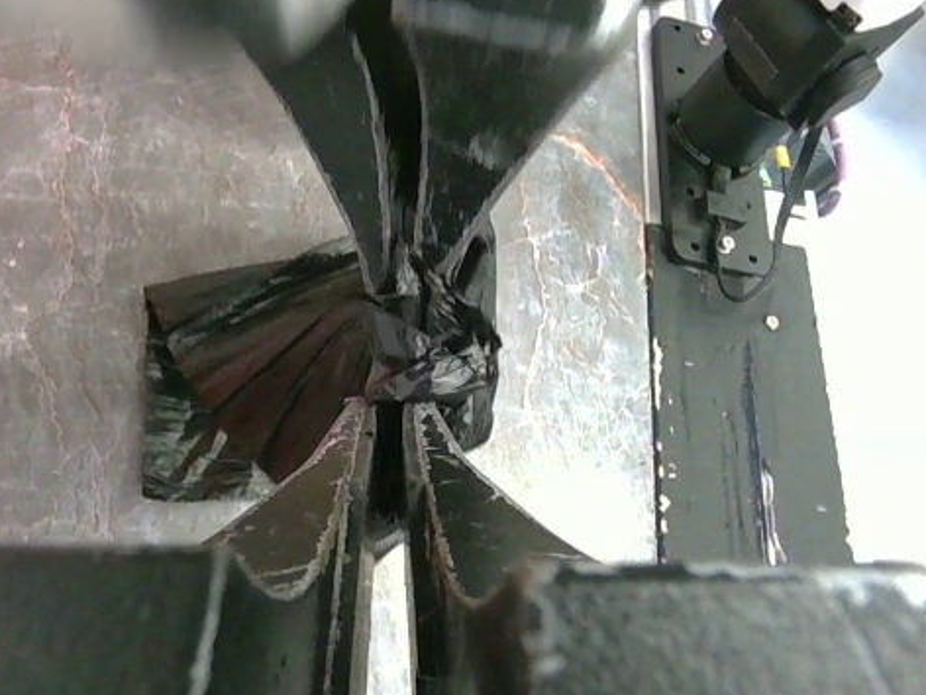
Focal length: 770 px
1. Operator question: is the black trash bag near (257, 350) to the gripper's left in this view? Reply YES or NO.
YES.
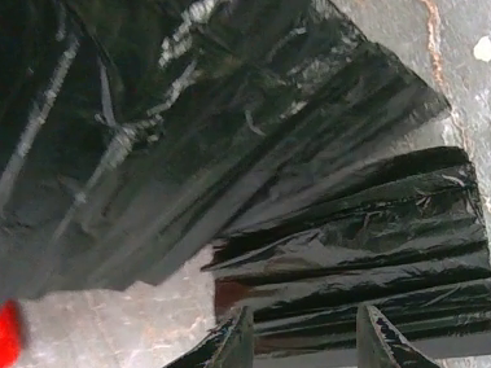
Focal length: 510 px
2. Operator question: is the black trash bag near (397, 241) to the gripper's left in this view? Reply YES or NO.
NO.
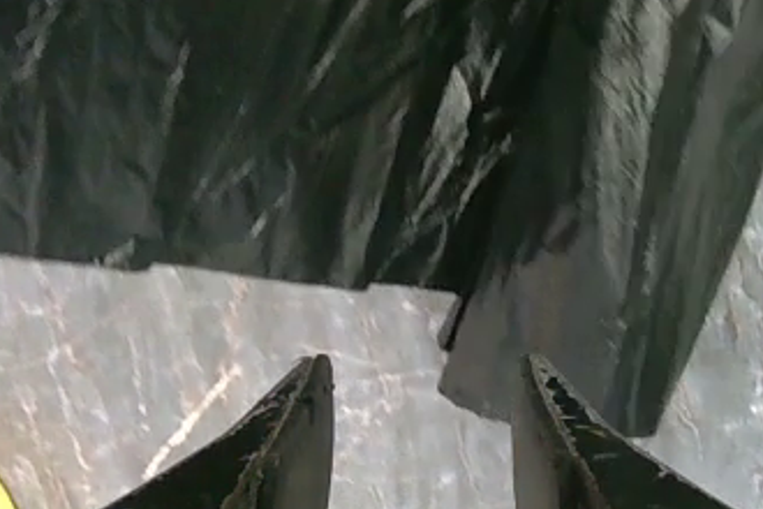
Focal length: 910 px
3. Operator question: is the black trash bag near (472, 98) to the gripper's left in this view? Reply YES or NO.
NO.
